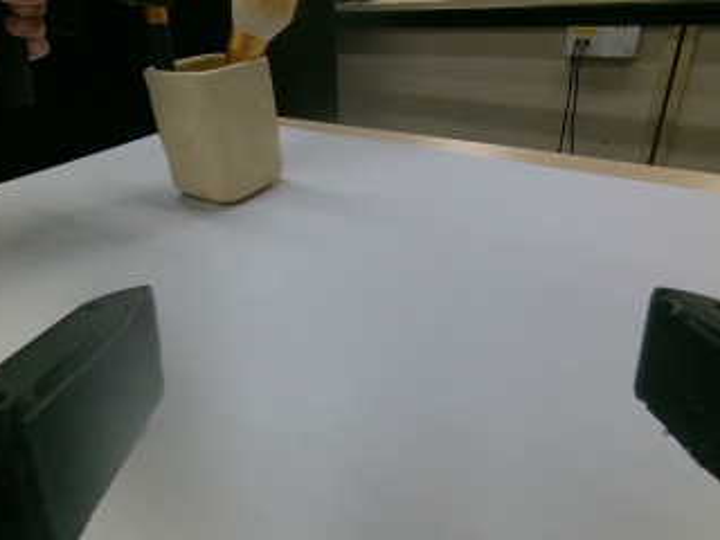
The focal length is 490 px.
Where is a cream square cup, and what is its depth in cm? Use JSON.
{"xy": [212, 97], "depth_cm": 36.6}
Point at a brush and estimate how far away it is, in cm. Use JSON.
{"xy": [264, 23], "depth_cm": 37.4}
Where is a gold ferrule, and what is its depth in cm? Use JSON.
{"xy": [246, 48], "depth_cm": 38.7}
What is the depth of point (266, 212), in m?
0.40
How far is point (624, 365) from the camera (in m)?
0.22
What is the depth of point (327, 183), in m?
0.44
